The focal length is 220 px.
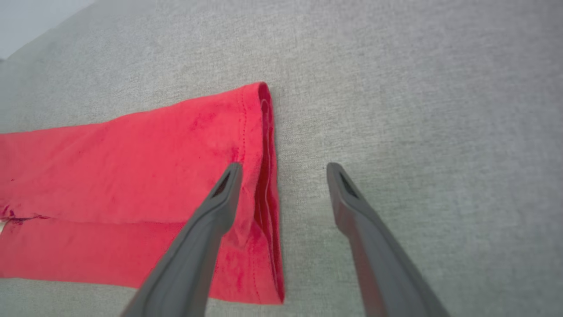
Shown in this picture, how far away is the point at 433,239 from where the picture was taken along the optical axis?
0.12m

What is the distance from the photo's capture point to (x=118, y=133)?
0.18 meters

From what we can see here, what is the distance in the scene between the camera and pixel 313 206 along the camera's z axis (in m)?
0.14

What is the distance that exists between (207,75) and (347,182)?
0.517 ft

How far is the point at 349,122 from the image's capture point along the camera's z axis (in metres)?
0.14

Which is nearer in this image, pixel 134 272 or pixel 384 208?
pixel 384 208

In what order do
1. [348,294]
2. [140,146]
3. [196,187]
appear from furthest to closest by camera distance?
[140,146] → [196,187] → [348,294]

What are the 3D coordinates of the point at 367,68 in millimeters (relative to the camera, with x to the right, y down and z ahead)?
(61, -62, 150)

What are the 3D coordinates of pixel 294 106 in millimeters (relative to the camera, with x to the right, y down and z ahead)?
(10, -37, 157)

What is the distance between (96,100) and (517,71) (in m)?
0.36

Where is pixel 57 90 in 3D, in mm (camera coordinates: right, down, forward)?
(-292, -86, 267)

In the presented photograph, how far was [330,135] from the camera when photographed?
14.6 cm

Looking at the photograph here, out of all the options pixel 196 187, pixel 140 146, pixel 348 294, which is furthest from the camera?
pixel 140 146

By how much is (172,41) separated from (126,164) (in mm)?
134

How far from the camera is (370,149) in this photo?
138 mm

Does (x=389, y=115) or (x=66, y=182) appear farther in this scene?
(x=66, y=182)

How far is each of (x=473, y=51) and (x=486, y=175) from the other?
0.08 metres

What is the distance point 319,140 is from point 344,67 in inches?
2.25

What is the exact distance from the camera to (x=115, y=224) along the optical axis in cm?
18.0

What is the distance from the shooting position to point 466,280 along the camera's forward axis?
113 mm

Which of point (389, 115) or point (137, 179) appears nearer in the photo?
point (389, 115)

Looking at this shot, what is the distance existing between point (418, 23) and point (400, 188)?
0.12 metres

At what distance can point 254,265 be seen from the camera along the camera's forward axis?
0.14 metres
